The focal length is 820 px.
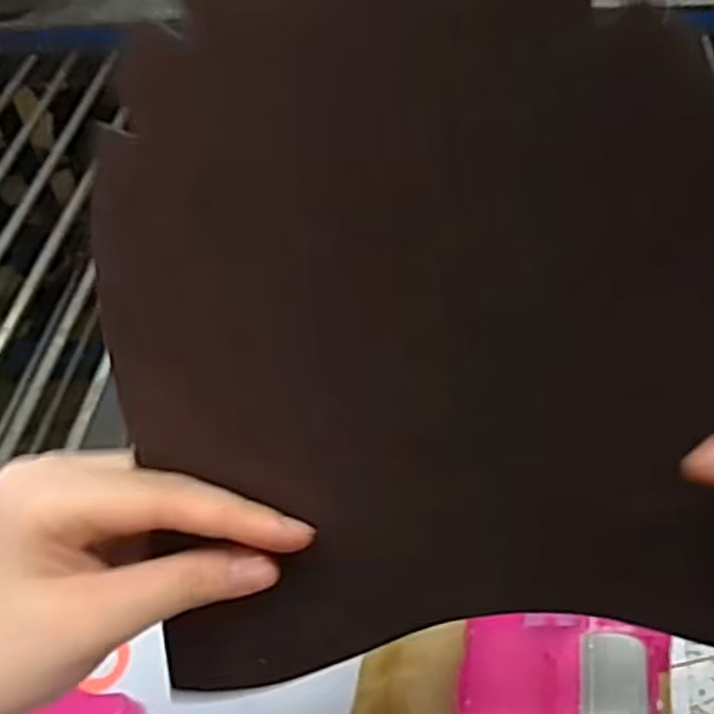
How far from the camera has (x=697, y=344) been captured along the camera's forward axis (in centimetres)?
17.5

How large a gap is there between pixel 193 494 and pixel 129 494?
1.8 cm

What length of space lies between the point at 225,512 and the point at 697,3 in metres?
1.074

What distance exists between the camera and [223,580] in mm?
258

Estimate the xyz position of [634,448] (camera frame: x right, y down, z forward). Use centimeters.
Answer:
(6.8, 2.2, 19.1)

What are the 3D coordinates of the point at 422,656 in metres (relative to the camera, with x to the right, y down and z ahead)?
(0.035, 0.161, 0.423)

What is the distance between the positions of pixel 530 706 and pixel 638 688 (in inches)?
2.09

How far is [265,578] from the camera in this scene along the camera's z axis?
25.7 centimetres

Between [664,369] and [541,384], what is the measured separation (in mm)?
29

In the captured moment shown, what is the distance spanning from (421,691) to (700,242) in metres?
0.319

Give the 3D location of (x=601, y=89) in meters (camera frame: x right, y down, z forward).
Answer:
(0.046, -0.049, 0.154)

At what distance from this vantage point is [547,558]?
22.7 cm

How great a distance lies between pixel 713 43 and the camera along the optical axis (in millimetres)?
1033

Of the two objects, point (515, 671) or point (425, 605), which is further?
point (515, 671)

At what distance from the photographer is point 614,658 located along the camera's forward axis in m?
0.370

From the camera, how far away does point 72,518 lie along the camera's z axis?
0.808ft

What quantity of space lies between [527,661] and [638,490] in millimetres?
215

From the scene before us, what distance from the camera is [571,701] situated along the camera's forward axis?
359 mm

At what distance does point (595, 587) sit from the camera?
23.0 cm
